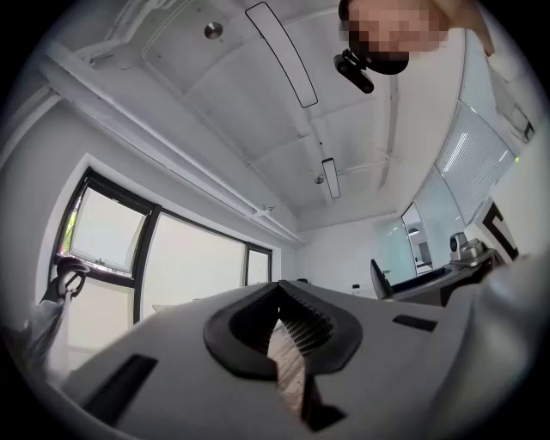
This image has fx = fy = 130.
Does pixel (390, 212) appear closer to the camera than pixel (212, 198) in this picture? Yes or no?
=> no
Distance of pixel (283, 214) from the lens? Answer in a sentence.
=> The camera sees pixel (283, 214) at a depth of 334 cm.
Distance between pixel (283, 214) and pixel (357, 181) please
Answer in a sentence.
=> The segment joining pixel (283, 214) and pixel (357, 181) has a length of 218 cm.
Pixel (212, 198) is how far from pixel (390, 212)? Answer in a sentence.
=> Measured in 3D, the distance from pixel (390, 212) to pixel (212, 198) is 421 cm.
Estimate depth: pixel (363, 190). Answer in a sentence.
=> The depth of pixel (363, 190) is 335 cm.
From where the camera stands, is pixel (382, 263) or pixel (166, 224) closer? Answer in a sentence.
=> Pixel (382, 263) and pixel (166, 224) differ in depth, and the closer of them is pixel (166, 224).
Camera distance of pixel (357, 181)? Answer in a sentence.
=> In camera coordinates, pixel (357, 181) has a depth of 307 cm.
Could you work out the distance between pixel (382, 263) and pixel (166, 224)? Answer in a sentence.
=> The Euclidean distance from pixel (382, 263) to pixel (166, 224) measures 434 cm.
